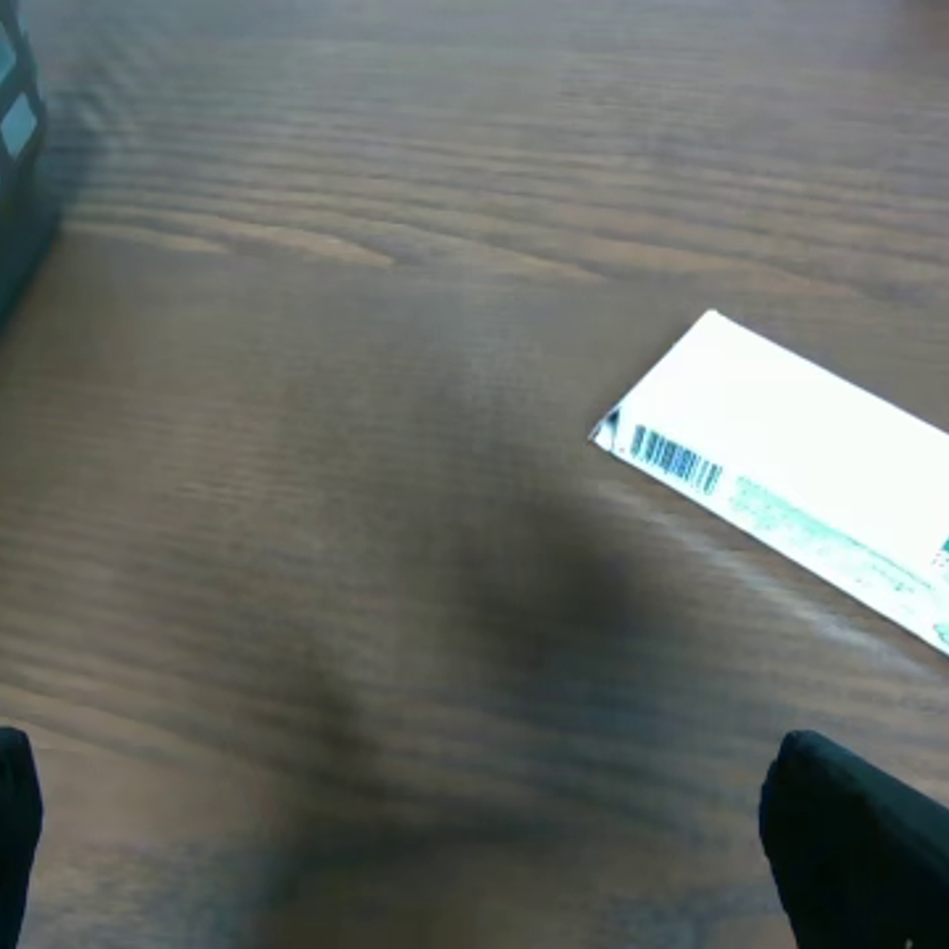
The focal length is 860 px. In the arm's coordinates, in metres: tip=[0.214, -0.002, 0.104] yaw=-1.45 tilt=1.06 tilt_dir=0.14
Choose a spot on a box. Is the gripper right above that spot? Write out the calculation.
Box: pixel (876, 515)
Where the gripper would land: (405, 916)
Error right in the picture ~ 0.118 m
Error up in the picture ~ 0.086 m
Picture right, in the arm's axes = (cos(yaw), sin(yaw)) = (cos(-1.45), sin(-1.45)) = (0.121, -0.993)
Picture up, in the arm's axes = (-sin(yaw), cos(yaw)) = (0.993, 0.121)
Move = error right * picture right + error up * picture up = 0.118 * (0.121, -0.993) + 0.086 * (0.993, 0.121) = (0.100, -0.107) m
New position = tip + move = (0.214, -0.002) + (0.100, -0.107) = (0.314, -0.109) m
Distance to move = sqrt(0.100**2 + (-0.107)**2) = 0.146 m
Lined up (within 0.02 m)? 0.146 >= 0.02, so no
